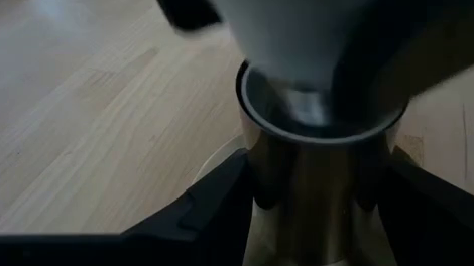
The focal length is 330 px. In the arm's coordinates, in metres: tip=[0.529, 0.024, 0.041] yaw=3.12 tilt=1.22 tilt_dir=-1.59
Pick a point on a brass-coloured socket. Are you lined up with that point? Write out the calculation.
Brass-coloured socket: at (314, 188)
Where the gripper would land if lowered vertically: (308, 226)
Offset right in the picture ≈ -0.003 m
Offset up in the picture ≈ -0.022 m (as if seen from straight overhead; perspective puts the point's pixel above the landing spot)
Picture right, in the arm's axes = (cos(yaw), sin(yaw)) = (cos(3.12), sin(3.12)) = (-1.000, 0.022)
Picture up, in the arm's axes = (-sin(yaw), cos(yaw)) = (-0.022, -1.000)
Move = offset right · picture right + offset up · picture up = -0.003 · (-1.000, 0.022) + (-0.022) · (-0.022, -1.000) = (0.003, 0.022) m
Target = tip + move = (0.529, 0.024) + (0.003, 0.022) = (0.532, 0.046) m
Distance to move = √(0.003² + 0.022²) = 0.022 m
Lined up (within 0.02 m)? 0.022 ≥ 0.02, so no
